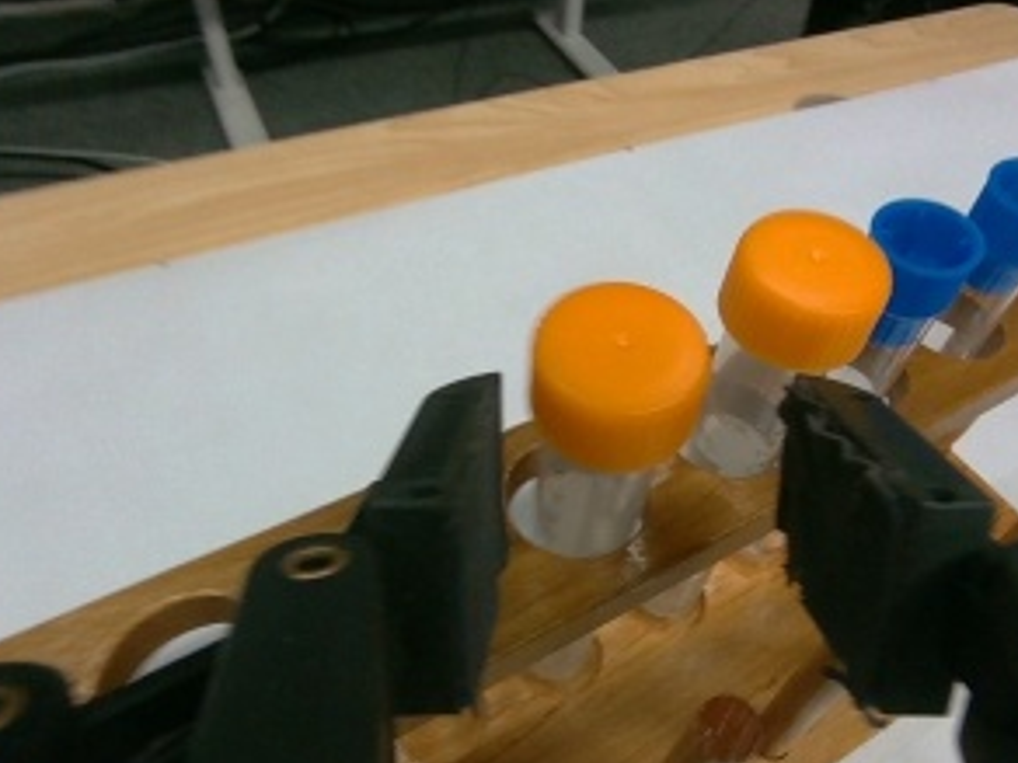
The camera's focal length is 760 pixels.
Input: Sorting the image centre and the orange-capped tube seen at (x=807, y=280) by x descending, which comes first, the object or the centre?
Output: The object
Input: Would the left-right distance between the orange cap seen at (x=618, y=384) and the orange-capped tube start shrinking if the orange cap seen at (x=618, y=384) rolled toward the right of the picture?
Output: Yes
